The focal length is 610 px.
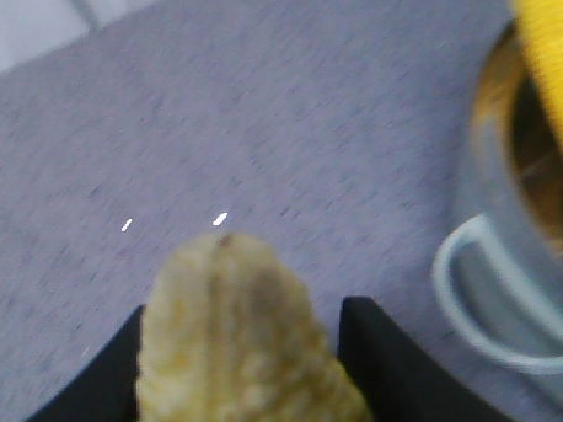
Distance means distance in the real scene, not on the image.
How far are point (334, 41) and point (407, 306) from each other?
0.233m

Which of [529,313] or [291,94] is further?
[291,94]

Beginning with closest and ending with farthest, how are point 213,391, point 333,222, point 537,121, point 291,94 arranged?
point 213,391 < point 537,121 < point 333,222 < point 291,94

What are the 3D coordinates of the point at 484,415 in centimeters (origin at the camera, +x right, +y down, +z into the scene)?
(2.6, 2.6, 8.0)

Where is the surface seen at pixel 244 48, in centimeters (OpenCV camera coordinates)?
(-3.2, -14.0, 52.0)

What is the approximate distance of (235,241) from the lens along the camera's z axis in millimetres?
92

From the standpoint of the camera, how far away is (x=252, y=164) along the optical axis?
46.2cm

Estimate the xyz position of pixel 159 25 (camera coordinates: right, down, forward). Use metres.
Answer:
(-0.113, -0.173, 0.556)

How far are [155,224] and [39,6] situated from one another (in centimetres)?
24.1

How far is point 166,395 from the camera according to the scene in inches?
3.27

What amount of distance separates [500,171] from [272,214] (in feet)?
0.651

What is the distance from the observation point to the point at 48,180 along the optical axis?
0.496 metres

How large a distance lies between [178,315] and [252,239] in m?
0.017

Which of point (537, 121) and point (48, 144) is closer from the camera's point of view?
point (537, 121)

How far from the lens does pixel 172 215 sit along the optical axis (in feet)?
1.494

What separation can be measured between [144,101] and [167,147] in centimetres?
5.7

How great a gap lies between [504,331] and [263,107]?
265 millimetres

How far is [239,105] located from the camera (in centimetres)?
49.2

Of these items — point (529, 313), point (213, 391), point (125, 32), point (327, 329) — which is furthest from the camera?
point (125, 32)

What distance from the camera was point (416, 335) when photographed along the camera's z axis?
0.381 metres

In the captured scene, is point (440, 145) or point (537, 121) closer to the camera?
point (537, 121)

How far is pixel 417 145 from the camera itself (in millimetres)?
441

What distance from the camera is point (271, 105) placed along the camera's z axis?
48.5cm
